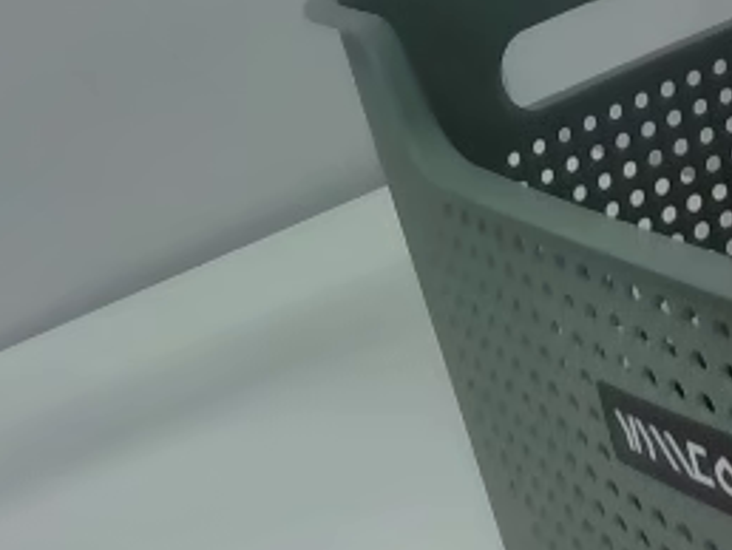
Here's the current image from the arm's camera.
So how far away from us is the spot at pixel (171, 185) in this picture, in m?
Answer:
0.919
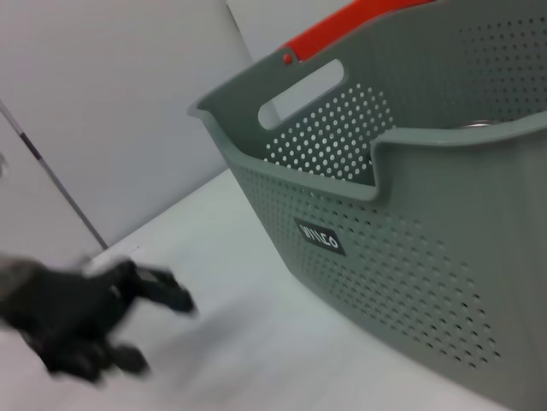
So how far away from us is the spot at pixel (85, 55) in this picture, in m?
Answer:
0.774
